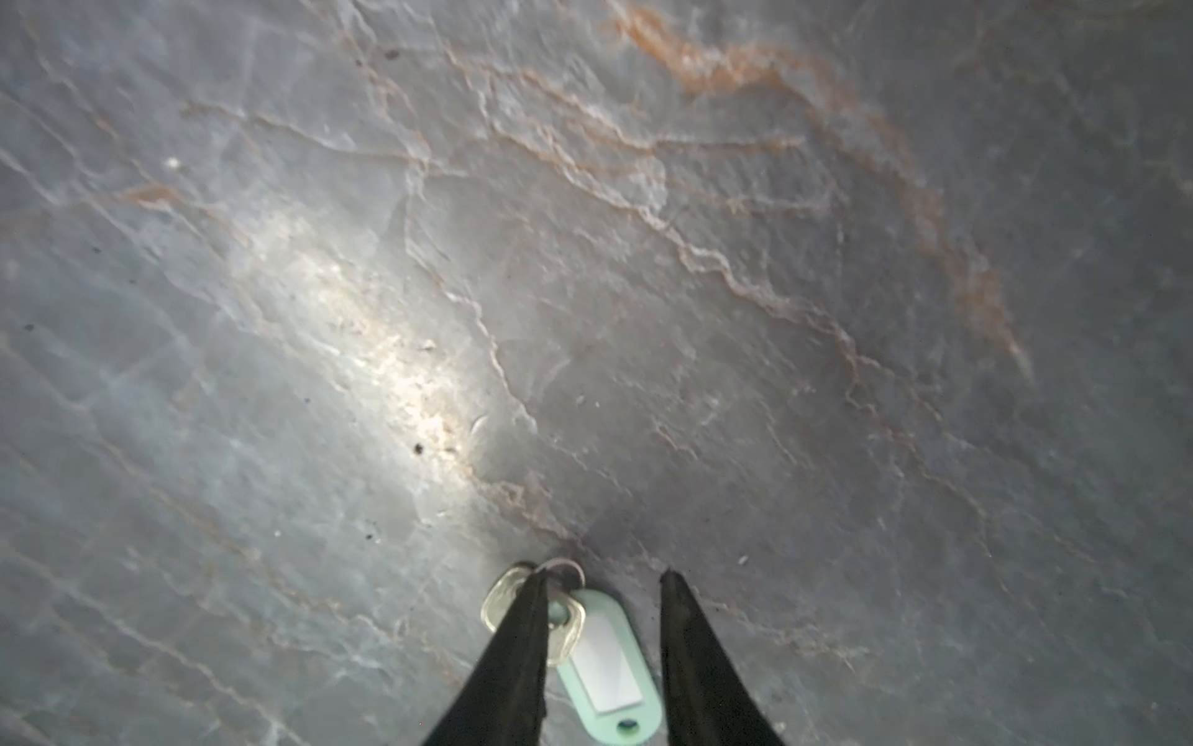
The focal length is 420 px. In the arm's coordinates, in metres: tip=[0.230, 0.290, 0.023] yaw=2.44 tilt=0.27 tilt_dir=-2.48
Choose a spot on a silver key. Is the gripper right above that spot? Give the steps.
Silver key: pixel (565, 610)
Going straight down, the gripper lands at: (595, 561)
Error right in the picture ≈ -0.008 m
Error up in the picture ≈ -0.012 m
Picture right, in the arm's axes = (cos(yaw), sin(yaw)) = (cos(2.44), sin(2.44)) = (-0.764, 0.645)
Picture up, in the arm's axes = (-sin(yaw), cos(yaw)) = (-0.645, -0.764)
Move = error right · picture right + error up · picture up = -0.008 · (-0.764, 0.645) + (-0.012) · (-0.645, -0.764) = (0.014, 0.004) m
Goal = tip + move = (0.230, 0.290) + (0.014, 0.004) = (0.244, 0.294) m
Length of the move = √(0.014² + 0.004²) = 0.015 m
Lined up (within 0.02 m)? 0.015 < 0.02, so yes
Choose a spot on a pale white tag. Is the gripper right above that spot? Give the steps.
Pale white tag: pixel (598, 659)
Going straight down, the gripper lands at: (595, 561)
Error right in the picture ≈ 0.001 m
Error up in the picture ≈ -0.028 m
Picture right, in the arm's axes = (cos(yaw), sin(yaw)) = (cos(2.44), sin(2.44)) = (-0.764, 0.645)
Picture up, in the arm's axes = (-sin(yaw), cos(yaw)) = (-0.645, -0.764)
Move = error right · picture right + error up · picture up = 0.001 · (-0.764, 0.645) + (-0.028) · (-0.645, -0.764) = (0.017, 0.022) m
Goal = tip + move = (0.230, 0.290) + (0.017, 0.022) = (0.247, 0.312) m
Length of the move = √(0.017² + 0.022²) = 0.028 m
Lined up (within 0.02 m)? 0.028 ≥ 0.02, so no
